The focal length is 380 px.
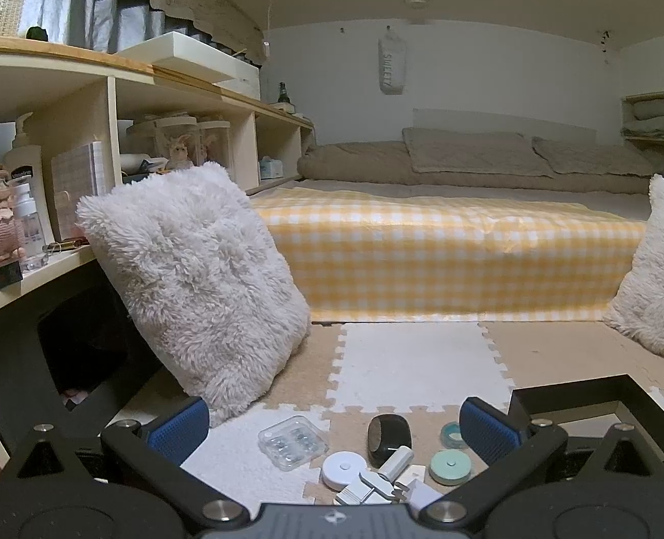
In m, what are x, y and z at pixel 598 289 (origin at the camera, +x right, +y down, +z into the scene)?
(0.590, 0.028, 0.694)

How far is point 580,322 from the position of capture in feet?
2.349

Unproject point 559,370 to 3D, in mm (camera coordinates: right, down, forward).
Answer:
(392, 163, 550)

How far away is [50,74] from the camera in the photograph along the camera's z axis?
0.346 metres

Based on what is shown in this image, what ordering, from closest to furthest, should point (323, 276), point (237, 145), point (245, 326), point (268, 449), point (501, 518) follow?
1. point (501, 518)
2. point (268, 449)
3. point (245, 326)
4. point (323, 276)
5. point (237, 145)

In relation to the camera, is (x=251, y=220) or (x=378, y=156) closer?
(x=251, y=220)

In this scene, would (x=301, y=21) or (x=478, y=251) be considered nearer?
(x=478, y=251)

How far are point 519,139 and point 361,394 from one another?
6.293ft

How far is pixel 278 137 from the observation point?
68.25 inches

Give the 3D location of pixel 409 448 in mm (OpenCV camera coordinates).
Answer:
(91, 205, 398)

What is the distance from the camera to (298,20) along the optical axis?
5.977 feet

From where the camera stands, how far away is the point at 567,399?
0.419 metres

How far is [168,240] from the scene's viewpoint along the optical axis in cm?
46.6

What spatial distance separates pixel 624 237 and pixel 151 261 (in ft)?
2.892

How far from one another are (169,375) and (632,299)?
3.066ft

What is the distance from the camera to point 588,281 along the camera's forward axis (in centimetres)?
69.0

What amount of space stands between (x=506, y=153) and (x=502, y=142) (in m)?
0.107

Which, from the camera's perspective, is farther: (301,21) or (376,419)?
(301,21)

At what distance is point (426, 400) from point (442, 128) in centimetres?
184.4

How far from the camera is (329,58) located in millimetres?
1939

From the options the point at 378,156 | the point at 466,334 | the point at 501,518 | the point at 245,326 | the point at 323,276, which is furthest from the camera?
the point at 378,156

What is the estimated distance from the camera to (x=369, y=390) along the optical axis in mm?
557

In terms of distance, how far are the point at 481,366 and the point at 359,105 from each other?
1787mm
